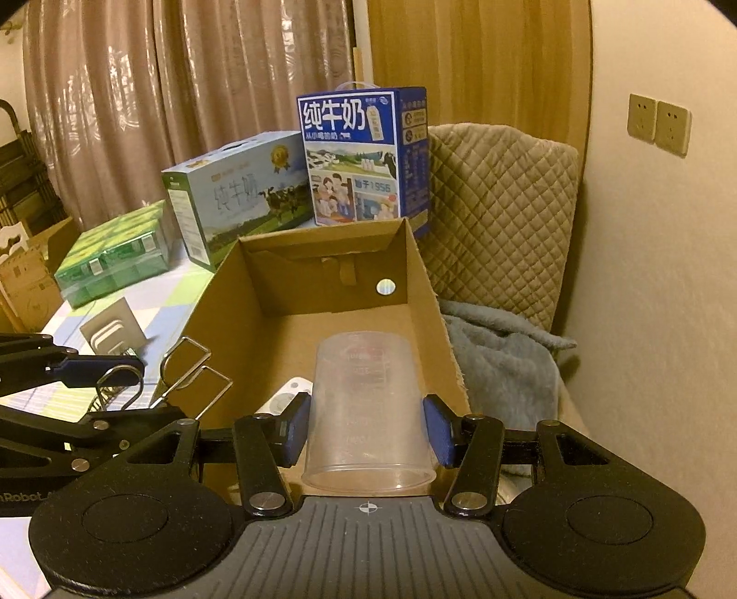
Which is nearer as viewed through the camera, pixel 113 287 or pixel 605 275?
pixel 113 287

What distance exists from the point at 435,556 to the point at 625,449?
81.7cm

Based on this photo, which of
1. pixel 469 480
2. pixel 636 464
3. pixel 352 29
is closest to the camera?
pixel 469 480

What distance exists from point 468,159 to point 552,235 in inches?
10.30

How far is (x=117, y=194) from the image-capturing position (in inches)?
54.11

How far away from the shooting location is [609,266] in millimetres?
632

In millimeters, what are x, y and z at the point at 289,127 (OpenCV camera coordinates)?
(-334, -816, 1278)

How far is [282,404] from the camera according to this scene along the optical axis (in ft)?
1.109

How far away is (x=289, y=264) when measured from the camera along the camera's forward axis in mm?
421

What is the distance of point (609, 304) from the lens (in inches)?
25.47

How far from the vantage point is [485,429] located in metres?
0.087

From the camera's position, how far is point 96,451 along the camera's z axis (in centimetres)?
9.0

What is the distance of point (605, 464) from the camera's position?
64mm

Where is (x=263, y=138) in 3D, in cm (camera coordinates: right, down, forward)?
(-21.0, -36.1, 60.1)

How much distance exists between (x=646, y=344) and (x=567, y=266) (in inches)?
13.84

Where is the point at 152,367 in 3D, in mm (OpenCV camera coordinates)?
(-305, 68, 416)

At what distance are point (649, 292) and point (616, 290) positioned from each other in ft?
0.356

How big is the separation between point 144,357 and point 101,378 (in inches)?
13.23

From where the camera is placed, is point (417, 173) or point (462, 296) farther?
point (462, 296)

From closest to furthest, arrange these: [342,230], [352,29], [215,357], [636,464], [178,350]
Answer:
[178,350] → [215,357] → [342,230] → [636,464] → [352,29]

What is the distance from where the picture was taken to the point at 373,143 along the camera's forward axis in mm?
505

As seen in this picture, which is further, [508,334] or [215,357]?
[508,334]

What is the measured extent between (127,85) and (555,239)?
1839 mm
